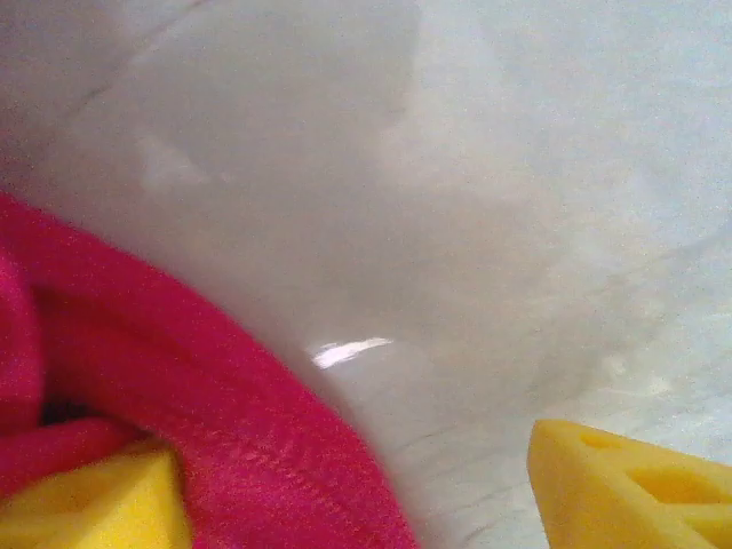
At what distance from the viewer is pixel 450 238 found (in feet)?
0.259

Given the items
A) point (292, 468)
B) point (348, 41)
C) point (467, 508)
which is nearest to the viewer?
point (348, 41)

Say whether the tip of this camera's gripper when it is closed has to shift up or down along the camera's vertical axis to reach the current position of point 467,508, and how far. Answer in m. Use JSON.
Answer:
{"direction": "down", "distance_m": 0.023}

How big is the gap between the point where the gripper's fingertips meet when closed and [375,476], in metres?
0.009

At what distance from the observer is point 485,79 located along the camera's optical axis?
0.224 ft

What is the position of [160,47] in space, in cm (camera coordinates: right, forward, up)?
(-2.8, 6.2, 3.2)

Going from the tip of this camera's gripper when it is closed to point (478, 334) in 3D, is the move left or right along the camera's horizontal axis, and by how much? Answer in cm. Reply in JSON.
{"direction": "right", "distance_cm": 2.2}

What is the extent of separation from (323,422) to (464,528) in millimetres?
57

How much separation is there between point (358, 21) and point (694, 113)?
0.189 feet

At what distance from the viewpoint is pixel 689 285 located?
89 millimetres

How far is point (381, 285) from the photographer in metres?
0.082

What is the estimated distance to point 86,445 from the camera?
0.238 ft

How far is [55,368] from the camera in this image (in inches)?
2.87

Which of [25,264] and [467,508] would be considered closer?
[25,264]

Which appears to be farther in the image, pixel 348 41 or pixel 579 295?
pixel 579 295

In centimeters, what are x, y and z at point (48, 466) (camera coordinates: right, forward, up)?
(-4.8, 6.9, -2.9)

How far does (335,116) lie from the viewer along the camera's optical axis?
0.224ft

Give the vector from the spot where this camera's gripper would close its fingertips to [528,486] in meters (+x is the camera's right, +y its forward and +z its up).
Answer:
(0.040, 0.017, -0.017)

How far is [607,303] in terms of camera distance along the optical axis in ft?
0.291

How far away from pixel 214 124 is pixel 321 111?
0.016 meters

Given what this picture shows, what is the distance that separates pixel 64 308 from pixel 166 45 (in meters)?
0.043

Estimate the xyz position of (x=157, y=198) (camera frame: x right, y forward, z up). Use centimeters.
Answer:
(-3.2, 7.1, 1.2)

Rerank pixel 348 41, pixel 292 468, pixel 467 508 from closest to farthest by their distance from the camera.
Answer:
1. pixel 348 41
2. pixel 292 468
3. pixel 467 508

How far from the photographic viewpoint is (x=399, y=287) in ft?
0.270

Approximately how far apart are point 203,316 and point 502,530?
96 millimetres

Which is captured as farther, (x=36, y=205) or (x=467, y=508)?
(x=467, y=508)

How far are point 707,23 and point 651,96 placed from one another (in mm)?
12
